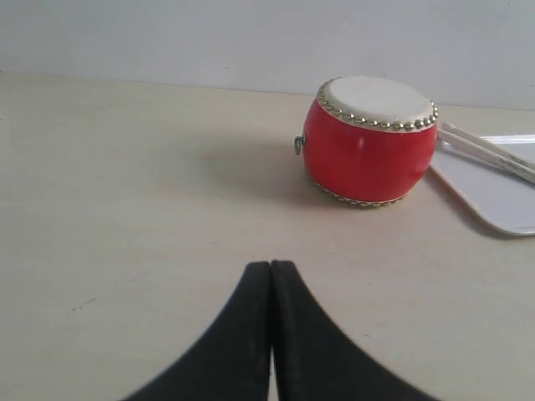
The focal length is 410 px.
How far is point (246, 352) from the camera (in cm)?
7.3
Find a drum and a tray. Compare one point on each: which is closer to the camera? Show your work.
Drum: pixel (366, 139), depth: about 38.3 cm
Tray: pixel (502, 198), depth: about 47.3 cm
Compare the depths: 38.3 < 47.3
Answer: drum
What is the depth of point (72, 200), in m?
0.406
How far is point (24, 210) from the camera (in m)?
0.389
